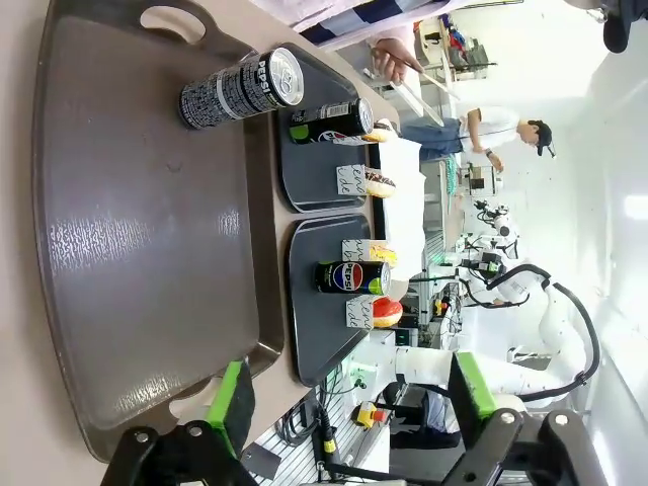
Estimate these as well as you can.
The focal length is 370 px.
Question: Relative to the tray near <154, 270>, which way is the Pepsi can near <336, 277> in the photo: right or left?
Answer: right

Question: hey, quick one: if someone slid the Pepsi can near <336, 277> over to the tray near <154, 270>, would it be getting closer to the camera or farther from it?
Answer: closer

Question: Is the width of the Pepsi can near <336, 277> too great for fingers that open to 100 millimeters? True or false?
Answer: false

